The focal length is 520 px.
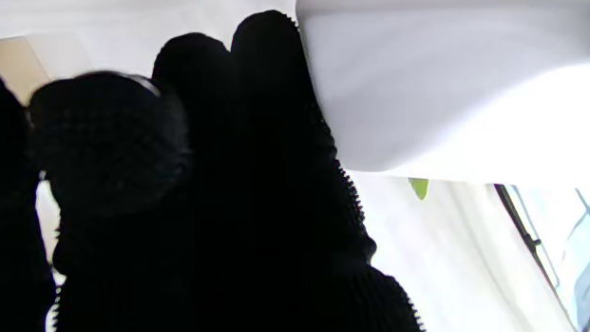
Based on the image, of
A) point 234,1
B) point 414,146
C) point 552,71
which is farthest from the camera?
point 234,1

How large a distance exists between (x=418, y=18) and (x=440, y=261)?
700mm

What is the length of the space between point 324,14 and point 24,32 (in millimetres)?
404

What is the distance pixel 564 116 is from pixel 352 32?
0.140ft

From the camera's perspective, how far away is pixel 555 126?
10.8 cm

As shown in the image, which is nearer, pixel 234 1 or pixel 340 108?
pixel 340 108

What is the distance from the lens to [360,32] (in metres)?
0.098

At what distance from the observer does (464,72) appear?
10.2 centimetres

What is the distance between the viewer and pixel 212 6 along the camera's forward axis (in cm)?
61.8

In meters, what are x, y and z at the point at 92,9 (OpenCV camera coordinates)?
(-0.199, -0.154, 0.476)

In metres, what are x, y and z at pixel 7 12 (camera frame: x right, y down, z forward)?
(-0.246, -0.130, 0.401)

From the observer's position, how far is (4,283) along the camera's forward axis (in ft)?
0.265

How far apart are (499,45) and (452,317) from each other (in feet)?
2.285

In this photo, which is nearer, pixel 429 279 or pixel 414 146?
pixel 414 146

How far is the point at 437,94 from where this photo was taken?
0.107 metres

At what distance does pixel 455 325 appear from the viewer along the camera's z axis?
740mm

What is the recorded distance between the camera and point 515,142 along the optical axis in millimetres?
113

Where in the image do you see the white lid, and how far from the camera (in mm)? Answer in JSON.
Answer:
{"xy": [498, 11], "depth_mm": 91}
